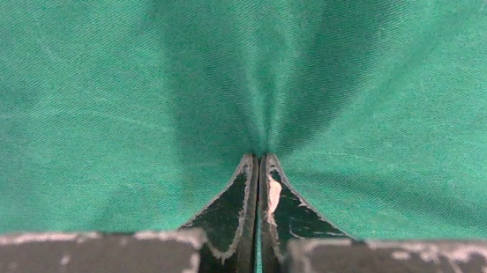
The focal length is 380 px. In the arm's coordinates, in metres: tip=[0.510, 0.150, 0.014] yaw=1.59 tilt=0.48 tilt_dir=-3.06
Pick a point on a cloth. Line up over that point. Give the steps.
Cloth: pixel (383, 40)
Where the gripper would land: (258, 156)
Error right in the picture ≈ 0.043 m
Error up in the picture ≈ 0.047 m
Picture right, in the arm's axes = (cos(yaw), sin(yaw)) = (cos(1.59), sin(1.59)) = (-0.019, 1.000)
Picture up, in the arm's axes = (-sin(yaw), cos(yaw)) = (-1.000, -0.019)
Move = error right × picture right + error up × picture up = 0.043 × (-0.019, 1.000) + 0.047 × (-1.000, -0.019) = (-0.048, 0.042) m
Target = tip + move = (0.510, 0.150) + (-0.048, 0.042) = (0.462, 0.192) m
Distance to move = √((-0.048)² + 0.042²) = 0.064 m
Lined up before the move (within 0.02 m)? 0.064 ≥ 0.02, so no
